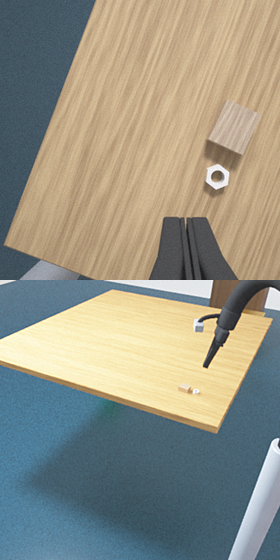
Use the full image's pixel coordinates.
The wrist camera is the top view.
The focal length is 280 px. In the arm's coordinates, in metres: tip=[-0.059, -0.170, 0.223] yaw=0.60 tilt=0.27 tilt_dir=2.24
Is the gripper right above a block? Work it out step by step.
Block: pixel (233, 126)
Spot straight below the gripper: (177, 188)
Error right in the image ≈ 0.048 m
Error up in the image ≈ 0.057 m
Image right, in the arm's axes = (cos(yaw), sin(yaw)) = (cos(0.60), sin(0.60)) = (0.825, 0.565)
Image up, in the arm's axes = (-sin(yaw), cos(yaw)) = (-0.565, 0.825)
Move = error right × image right + error up × image up = 0.048 × (0.825, 0.565) + 0.057 × (-0.565, 0.825) = (0.007, 0.074) m
New position = tip + move = (-0.059, -0.170) + (0.007, 0.074) = (-0.052, -0.096) m
Length of the move = √(0.007² + 0.074²) = 0.074 m
Lined up (within 0.02 m)? 0.074 ≥ 0.02, so no
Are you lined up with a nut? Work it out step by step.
Nut: pixel (223, 180)
Spot straight below the gripper: (177, 188)
Error right in the image ≈ 0.041 m
Error up in the image ≈ 0.009 m
Image right, in the arm's axes = (cos(yaw), sin(yaw)) = (cos(0.60), sin(0.60)) = (0.825, 0.565)
Image up, in the arm's axes = (-sin(yaw), cos(yaw)) = (-0.565, 0.825)
Move = error right × image right + error up × image up = 0.041 × (0.825, 0.565) + 0.009 × (-0.565, 0.825) = (0.029, 0.031) m
New position = tip + move = (-0.059, -0.170) + (0.029, 0.031) = (-0.030, -0.139) m
Length of the move = √(0.029² + 0.031²) = 0.042 m
Lined up (within 0.02 m)? 0.042 ≥ 0.02, so no
